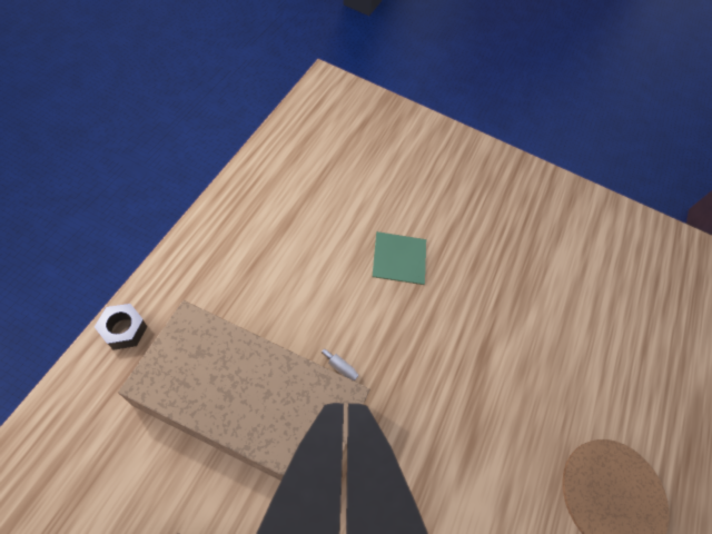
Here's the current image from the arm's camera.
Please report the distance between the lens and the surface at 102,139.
Looks like 160.5 centimetres.

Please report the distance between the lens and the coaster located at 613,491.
Looks like 40.4 centimetres.

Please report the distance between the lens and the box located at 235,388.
Looks like 36.6 centimetres.

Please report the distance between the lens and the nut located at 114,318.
Looks like 41.4 centimetres.

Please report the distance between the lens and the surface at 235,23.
Looks like 196.4 centimetres.

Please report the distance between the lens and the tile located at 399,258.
Looks like 48.7 centimetres.

